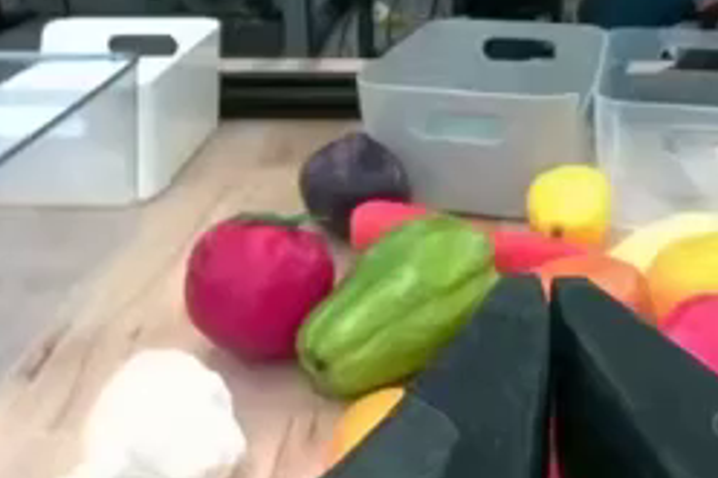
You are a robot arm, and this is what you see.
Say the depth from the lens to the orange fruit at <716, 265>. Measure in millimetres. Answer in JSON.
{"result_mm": 421}
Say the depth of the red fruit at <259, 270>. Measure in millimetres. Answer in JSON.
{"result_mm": 407}
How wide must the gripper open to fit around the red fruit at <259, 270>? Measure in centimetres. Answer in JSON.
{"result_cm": 5.8}
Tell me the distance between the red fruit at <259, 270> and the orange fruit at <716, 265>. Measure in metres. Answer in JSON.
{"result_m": 0.203}
